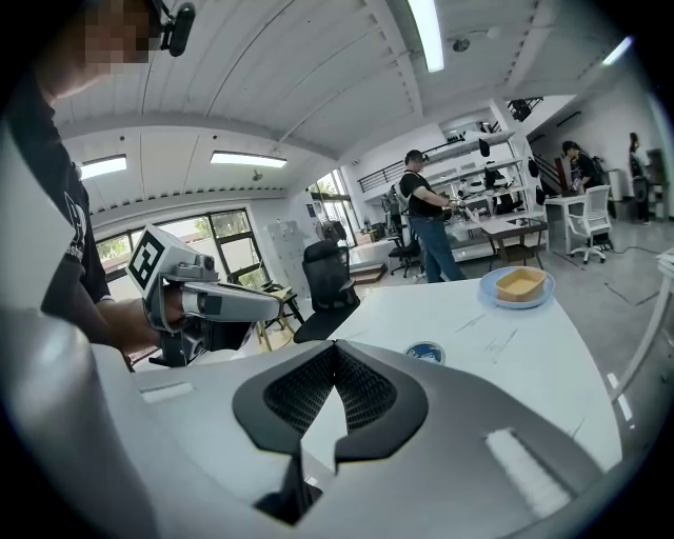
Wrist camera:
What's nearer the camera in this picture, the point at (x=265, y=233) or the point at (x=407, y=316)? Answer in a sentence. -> Looking at the point at (x=265, y=233) and the point at (x=407, y=316), the camera sits closer to the point at (x=407, y=316).
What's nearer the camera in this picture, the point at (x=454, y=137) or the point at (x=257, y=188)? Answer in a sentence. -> Looking at the point at (x=454, y=137) and the point at (x=257, y=188), the camera sits closer to the point at (x=257, y=188).
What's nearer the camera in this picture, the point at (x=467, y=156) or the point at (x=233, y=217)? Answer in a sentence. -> Looking at the point at (x=467, y=156) and the point at (x=233, y=217), the camera sits closer to the point at (x=233, y=217).
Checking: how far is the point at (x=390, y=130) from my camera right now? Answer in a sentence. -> By my estimate, the point at (x=390, y=130) is 2.51 metres from the camera.
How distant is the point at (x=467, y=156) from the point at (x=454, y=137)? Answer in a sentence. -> The straight-line distance between the point at (x=454, y=137) and the point at (x=467, y=156) is 1.70 metres.
